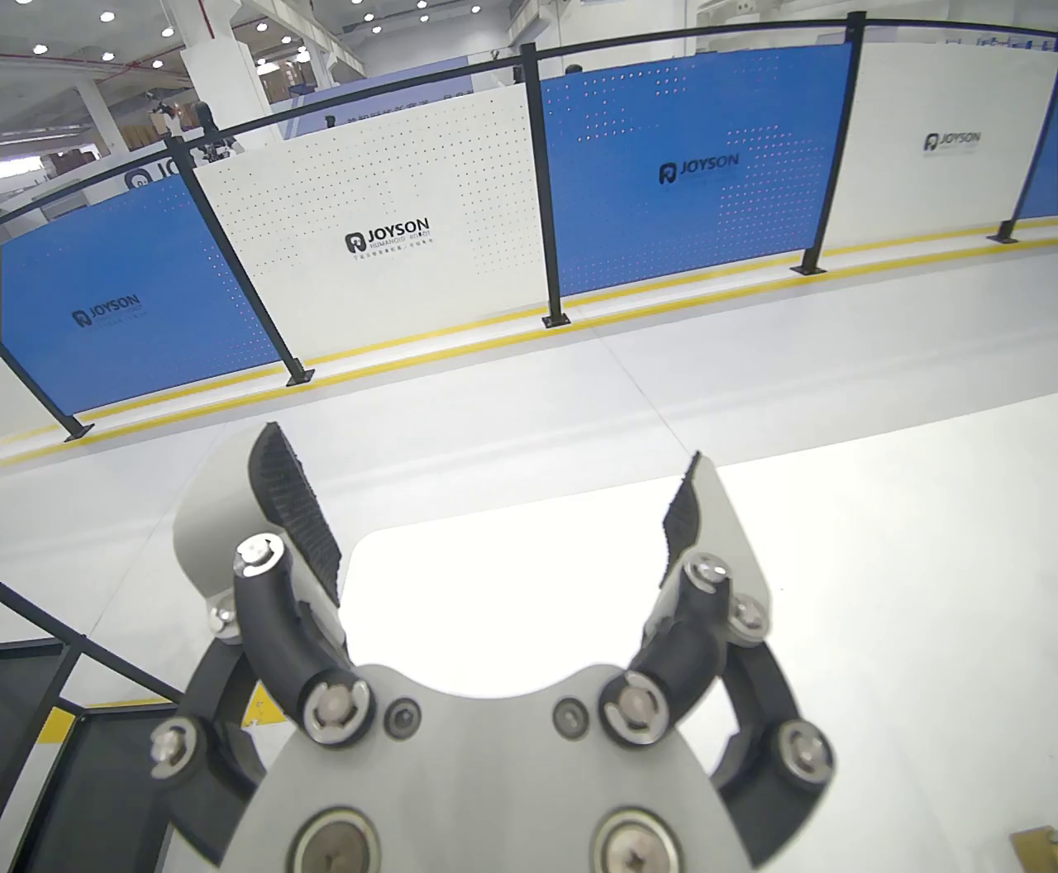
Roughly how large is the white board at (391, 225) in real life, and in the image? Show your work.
Actual size ≈ 137.7 cm
Endpoints: (243, 262), (536, 191)
Size in the image = √((536 − 243)² + (262 − 191)²) = 301 px
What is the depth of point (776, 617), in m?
0.330
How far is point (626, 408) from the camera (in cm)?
150.8
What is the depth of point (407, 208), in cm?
172.2
